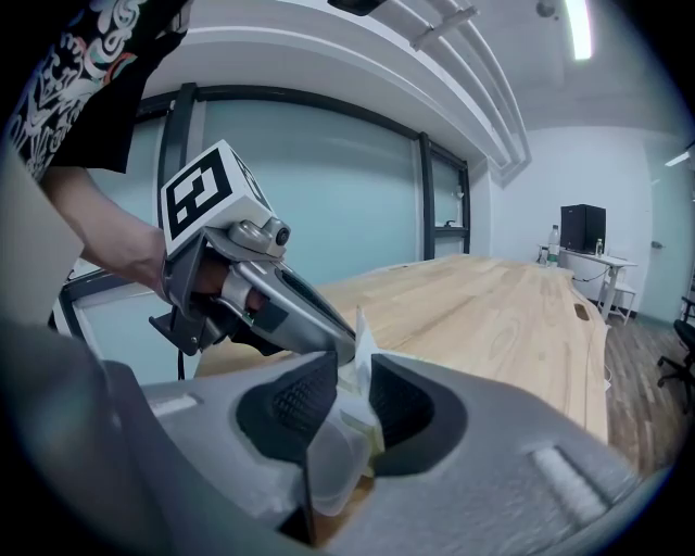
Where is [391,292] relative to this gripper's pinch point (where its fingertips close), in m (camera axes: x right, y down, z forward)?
(0.123, 0.004, 0.354)

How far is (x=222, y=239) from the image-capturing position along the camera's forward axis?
8.5 centimetres

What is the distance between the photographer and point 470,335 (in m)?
0.232

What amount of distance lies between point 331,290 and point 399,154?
4.293 ft

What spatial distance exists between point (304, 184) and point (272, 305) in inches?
37.72

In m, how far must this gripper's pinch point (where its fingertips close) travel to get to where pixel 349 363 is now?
0.021

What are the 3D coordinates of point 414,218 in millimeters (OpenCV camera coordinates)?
(564, -482, 1374)

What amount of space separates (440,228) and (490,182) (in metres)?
1.004

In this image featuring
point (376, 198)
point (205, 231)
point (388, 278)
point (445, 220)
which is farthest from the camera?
point (445, 220)

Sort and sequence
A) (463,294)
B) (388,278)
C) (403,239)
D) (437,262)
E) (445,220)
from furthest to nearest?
(445,220)
(403,239)
(437,262)
(388,278)
(463,294)

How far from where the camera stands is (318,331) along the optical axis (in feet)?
0.335

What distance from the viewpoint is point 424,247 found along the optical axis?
4.708ft

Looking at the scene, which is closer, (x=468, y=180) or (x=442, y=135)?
(x=442, y=135)

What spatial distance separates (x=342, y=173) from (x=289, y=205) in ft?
1.347

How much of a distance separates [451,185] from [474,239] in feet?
2.459

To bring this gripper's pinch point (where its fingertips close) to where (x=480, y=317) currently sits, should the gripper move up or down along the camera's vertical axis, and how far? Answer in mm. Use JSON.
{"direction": "down", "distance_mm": 38}

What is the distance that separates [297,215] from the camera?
876 mm

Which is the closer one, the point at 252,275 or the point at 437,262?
the point at 252,275

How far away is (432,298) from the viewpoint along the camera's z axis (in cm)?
40.0

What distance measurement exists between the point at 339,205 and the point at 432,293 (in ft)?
2.637

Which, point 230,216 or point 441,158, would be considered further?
point 441,158

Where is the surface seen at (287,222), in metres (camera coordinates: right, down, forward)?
(-0.352, -0.280, 0.852)

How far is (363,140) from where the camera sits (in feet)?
3.226

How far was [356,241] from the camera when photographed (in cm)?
110.9

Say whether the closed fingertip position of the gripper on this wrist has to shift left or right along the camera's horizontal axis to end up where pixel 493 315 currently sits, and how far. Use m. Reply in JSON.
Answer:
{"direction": "right", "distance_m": 0.305}

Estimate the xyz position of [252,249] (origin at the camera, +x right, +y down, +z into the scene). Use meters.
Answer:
(-0.073, -0.018, 0.111)

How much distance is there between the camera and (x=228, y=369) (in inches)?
7.43
